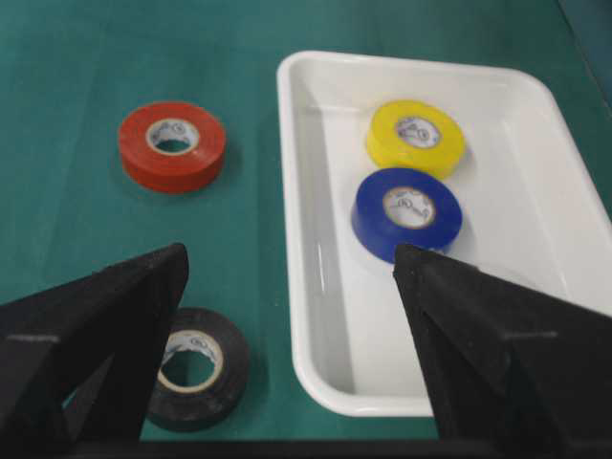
Find the depth of pixel (486,183). Tell me briefly.
Close to 47.0 centimetres.
Between pixel (393,342) and pixel (486,183), how far is it? Tell me briefly.
Looks like 16.6 centimetres.
When you look at this picture and think about how far things are from the camera, which would you say is nearer, pixel (80,140) or pixel (347,19)? Tell me briefly.
Should be pixel (80,140).
What's the range from the camera to pixel (393,342)? Tell me briefly.
Looks like 37.2 centimetres.
Is pixel (288,110) located more distant from the camera compared to pixel (545,411)?
Yes.
What's the distance to pixel (330,283) from the camera position? Tell me briefly.
Pixel (330,283) sits about 39.1 centimetres away.
